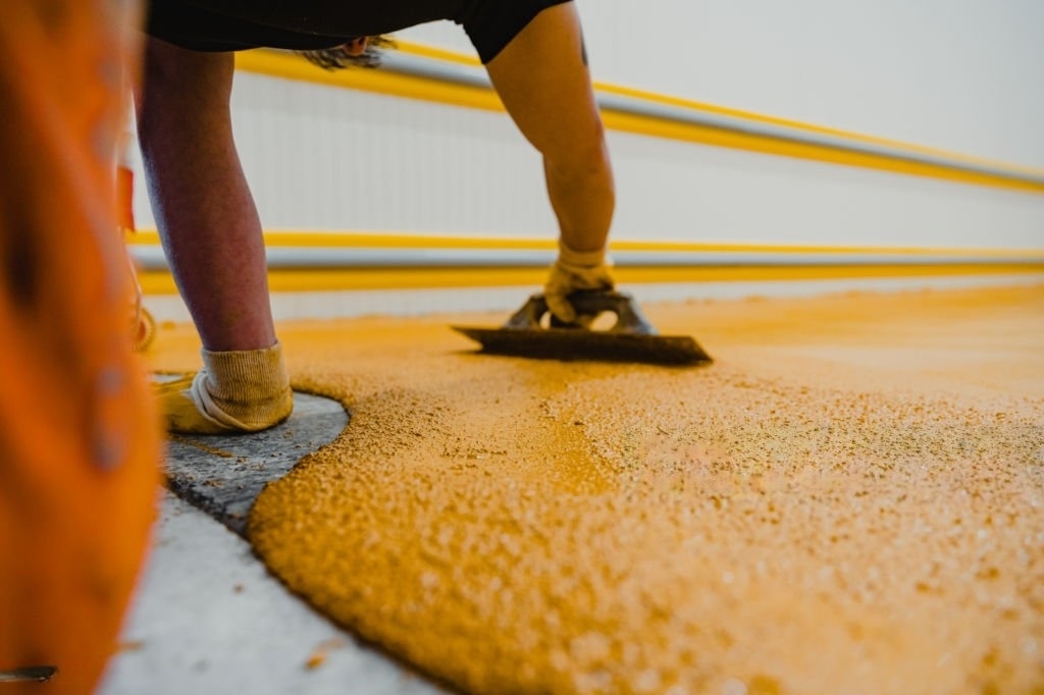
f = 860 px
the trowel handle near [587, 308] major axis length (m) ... 0.155
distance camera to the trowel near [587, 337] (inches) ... 37.9
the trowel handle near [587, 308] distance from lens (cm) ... 108.1
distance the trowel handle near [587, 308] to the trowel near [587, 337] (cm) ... 12.4
